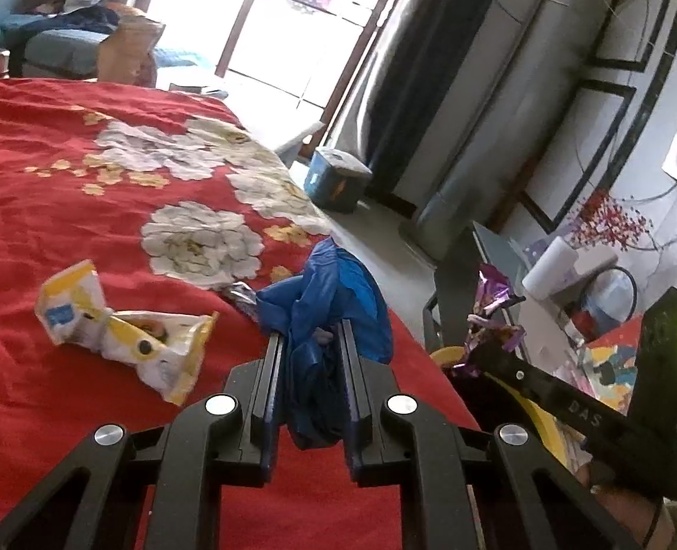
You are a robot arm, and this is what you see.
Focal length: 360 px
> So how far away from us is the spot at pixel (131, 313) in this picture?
0.189 m
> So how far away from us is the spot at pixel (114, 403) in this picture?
0.163 m
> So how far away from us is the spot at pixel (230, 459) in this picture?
0.063 m
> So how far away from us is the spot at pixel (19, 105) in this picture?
0.298 m
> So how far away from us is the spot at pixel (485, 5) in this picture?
1.444 m
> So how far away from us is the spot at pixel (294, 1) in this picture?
1.816 m
